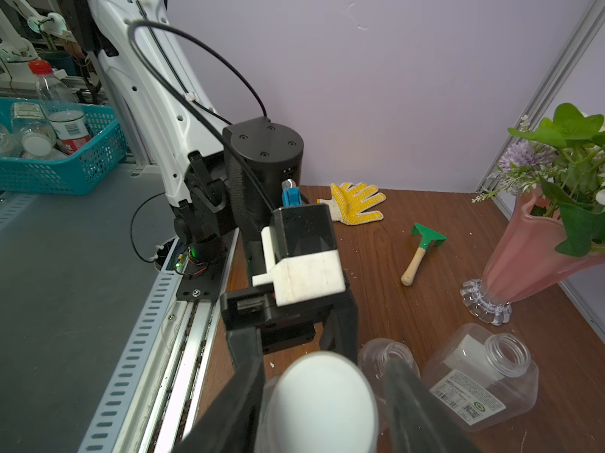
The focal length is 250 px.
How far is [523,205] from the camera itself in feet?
1.11

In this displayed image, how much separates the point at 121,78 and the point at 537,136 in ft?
1.68

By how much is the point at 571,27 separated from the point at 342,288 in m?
0.78

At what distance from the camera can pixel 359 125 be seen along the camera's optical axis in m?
0.65

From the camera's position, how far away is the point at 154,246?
1.814 feet

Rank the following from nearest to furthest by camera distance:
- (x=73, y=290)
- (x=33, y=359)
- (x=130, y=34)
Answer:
(x=130, y=34) < (x=33, y=359) < (x=73, y=290)

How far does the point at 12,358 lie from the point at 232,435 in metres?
0.54

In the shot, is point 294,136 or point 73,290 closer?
point 294,136

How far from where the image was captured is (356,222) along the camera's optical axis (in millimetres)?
630

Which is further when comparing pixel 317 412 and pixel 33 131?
pixel 33 131

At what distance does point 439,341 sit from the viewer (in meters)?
0.44

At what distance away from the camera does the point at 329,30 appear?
53.2cm

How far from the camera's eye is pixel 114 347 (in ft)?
1.34

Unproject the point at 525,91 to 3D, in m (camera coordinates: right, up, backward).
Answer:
(0.537, 0.304, -0.589)

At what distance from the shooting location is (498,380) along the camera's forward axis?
269 mm

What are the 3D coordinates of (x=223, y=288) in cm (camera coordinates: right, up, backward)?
(-14.7, -11.0, -48.7)

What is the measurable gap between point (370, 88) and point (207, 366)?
2.052 feet

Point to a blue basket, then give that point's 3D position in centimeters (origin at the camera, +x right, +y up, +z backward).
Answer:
(27, 173), at (-61.7, 11.2, -60.3)
